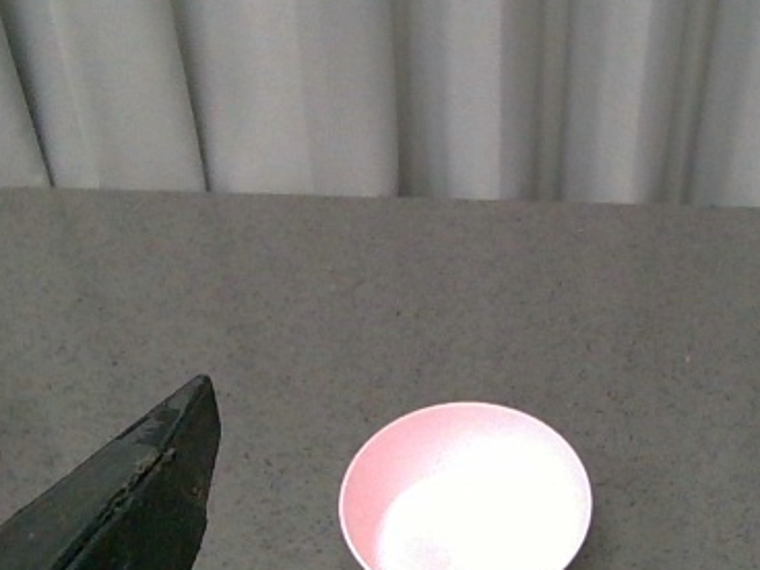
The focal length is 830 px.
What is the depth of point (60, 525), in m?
0.07
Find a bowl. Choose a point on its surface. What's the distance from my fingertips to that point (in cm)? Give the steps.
Where the fingertips would meet: at (536, 397), depth ~ 10.0 cm
Bowl: at (463, 500), depth ~ 44.8 cm
Ahead = object depth - fingertip depth = 44.8 - 10.0 = 34.8 cm
Right of the fingertips ~ -1.2 cm
Down from the fingertips ~ 13.5 cm
Total distance = sqrt(ahead**2 + right**2 + down**2) = sqrt(34.8**2 + (-1.2)**2 + 13.5**2) = 37.3 cm
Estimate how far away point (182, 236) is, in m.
0.69
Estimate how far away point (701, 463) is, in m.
0.48
